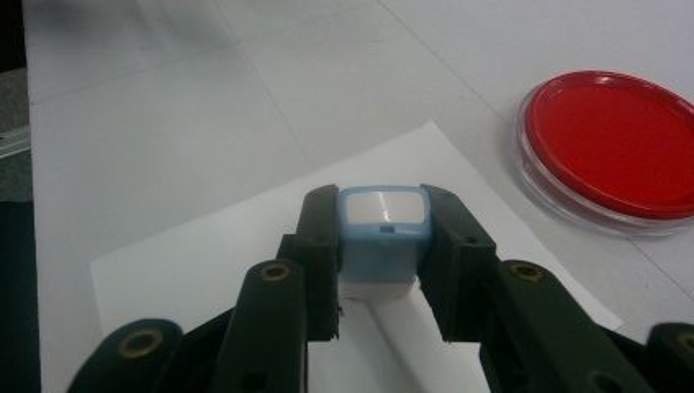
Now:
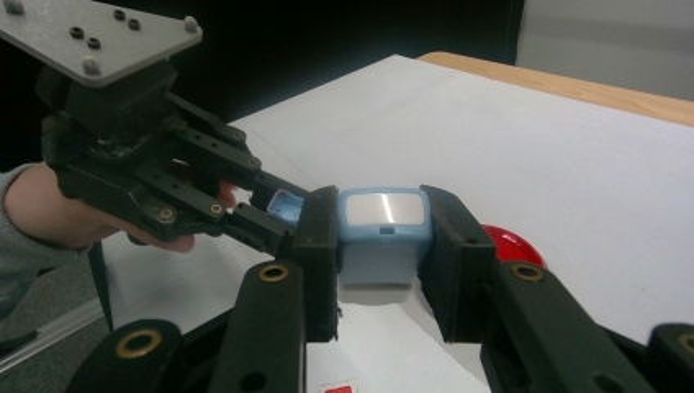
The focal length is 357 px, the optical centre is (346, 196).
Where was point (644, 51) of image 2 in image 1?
out of view
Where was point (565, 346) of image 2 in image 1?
on the gripper
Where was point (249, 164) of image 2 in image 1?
out of view
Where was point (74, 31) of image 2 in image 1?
out of view
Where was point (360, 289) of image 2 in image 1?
moved
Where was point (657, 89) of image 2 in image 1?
out of view
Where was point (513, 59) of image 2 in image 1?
out of view
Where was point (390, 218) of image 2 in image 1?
moved
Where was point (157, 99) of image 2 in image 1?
out of view
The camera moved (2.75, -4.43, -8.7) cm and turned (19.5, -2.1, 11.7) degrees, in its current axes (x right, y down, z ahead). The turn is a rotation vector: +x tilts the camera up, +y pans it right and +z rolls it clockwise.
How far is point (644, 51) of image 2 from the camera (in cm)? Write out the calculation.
Same point in image 1: out of view, so can't triangulate
Depth ≈ 128.6 cm
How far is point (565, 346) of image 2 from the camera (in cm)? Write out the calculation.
Same point in image 1: it moves with the camera, so can't triangulate
Depth ≈ 5.1 cm
